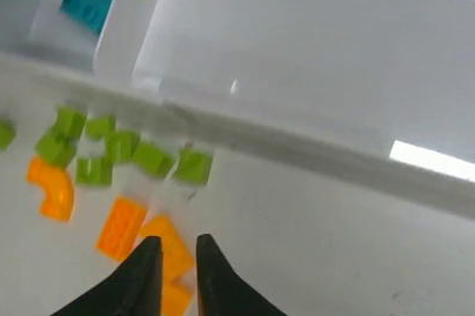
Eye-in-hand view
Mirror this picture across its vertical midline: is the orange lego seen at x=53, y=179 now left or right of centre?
Right
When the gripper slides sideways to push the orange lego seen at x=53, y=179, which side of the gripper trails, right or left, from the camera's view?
Right
